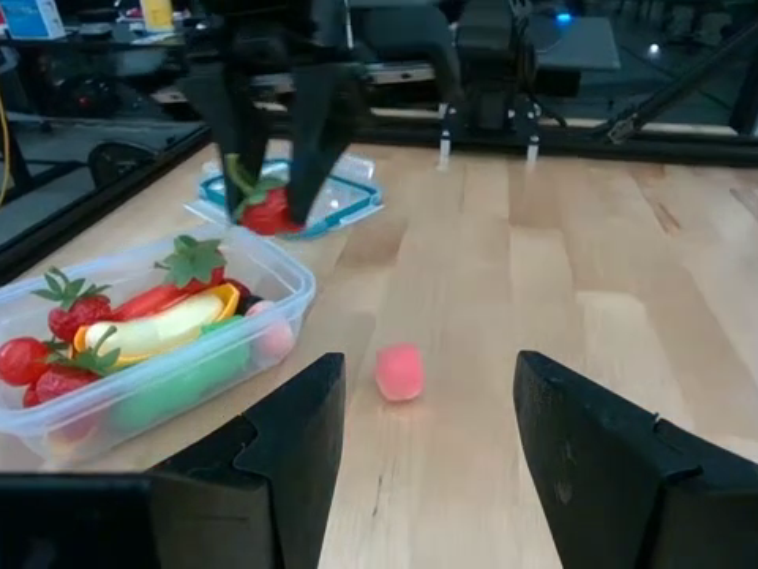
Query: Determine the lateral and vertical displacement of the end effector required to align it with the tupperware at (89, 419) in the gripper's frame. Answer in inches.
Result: Left: 5.6 inches and down: 3.1 inches.
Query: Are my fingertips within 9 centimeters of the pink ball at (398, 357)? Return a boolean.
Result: False
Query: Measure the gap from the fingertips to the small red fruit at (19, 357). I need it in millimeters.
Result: Around 239 millimeters.
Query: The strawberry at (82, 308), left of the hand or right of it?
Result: Left.
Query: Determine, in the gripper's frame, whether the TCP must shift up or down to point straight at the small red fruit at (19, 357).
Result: Down.
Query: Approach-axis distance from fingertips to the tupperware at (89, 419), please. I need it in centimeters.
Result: Around 10.0 centimeters.
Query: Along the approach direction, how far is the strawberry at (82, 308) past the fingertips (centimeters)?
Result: Around 16.6 centimeters.
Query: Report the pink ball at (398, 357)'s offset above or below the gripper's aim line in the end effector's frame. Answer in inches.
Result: Down: 3.0 inches.
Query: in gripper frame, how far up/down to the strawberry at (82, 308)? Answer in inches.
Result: Down: 2.0 inches.
